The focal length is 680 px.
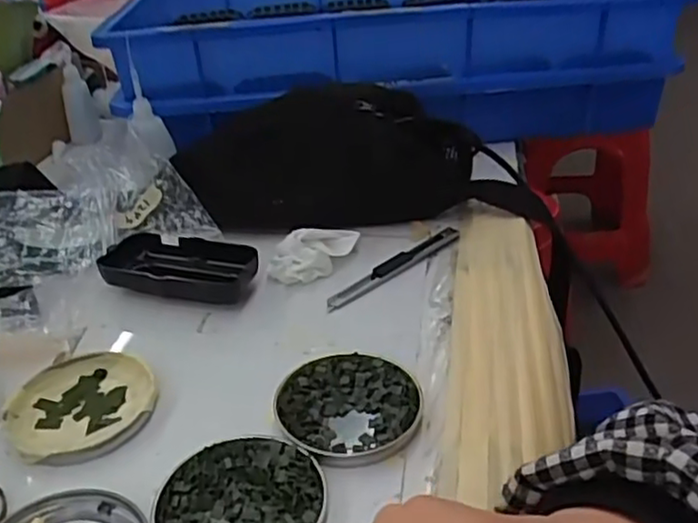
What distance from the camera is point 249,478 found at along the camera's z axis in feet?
1.089

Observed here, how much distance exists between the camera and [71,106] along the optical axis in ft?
2.447

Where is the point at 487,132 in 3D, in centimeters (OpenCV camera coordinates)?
(13.8, -12.9, 68.0)

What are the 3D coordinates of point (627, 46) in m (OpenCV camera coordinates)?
(0.265, -0.204, 0.648)

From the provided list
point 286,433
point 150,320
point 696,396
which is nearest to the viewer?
point 286,433

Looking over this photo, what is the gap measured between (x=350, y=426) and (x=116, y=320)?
191mm

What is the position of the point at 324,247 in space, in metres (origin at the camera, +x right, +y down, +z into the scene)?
(-0.018, -0.010, 0.500)

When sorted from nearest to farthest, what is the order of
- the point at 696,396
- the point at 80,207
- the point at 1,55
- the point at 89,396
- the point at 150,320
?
the point at 89,396 < the point at 150,320 < the point at 80,207 < the point at 1,55 < the point at 696,396

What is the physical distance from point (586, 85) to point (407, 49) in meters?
0.192

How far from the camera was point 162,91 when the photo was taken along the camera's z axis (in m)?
0.615

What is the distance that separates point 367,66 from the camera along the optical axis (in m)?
0.630

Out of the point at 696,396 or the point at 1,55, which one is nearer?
the point at 1,55

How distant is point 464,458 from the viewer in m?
0.338

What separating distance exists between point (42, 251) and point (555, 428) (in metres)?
0.371

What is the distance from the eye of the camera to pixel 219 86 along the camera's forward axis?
2.108ft

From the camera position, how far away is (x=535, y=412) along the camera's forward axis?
1.198 feet

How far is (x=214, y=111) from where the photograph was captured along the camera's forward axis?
0.636m

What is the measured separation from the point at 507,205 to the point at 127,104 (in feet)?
1.134

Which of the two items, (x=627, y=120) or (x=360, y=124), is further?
(x=627, y=120)

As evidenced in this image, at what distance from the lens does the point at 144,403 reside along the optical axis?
1.281ft

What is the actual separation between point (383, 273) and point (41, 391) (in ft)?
0.766

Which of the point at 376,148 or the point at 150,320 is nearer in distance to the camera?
the point at 150,320

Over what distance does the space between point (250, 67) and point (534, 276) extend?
0.329 metres
